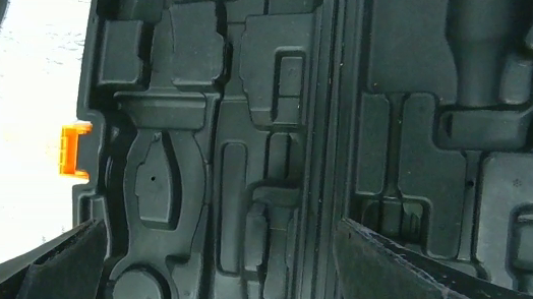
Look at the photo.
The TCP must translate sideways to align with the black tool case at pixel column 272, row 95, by 0.028 m right.
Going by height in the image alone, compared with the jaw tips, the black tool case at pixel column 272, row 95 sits higher.
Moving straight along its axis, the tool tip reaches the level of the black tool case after 0.092 m.
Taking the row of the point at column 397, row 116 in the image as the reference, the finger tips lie below it.
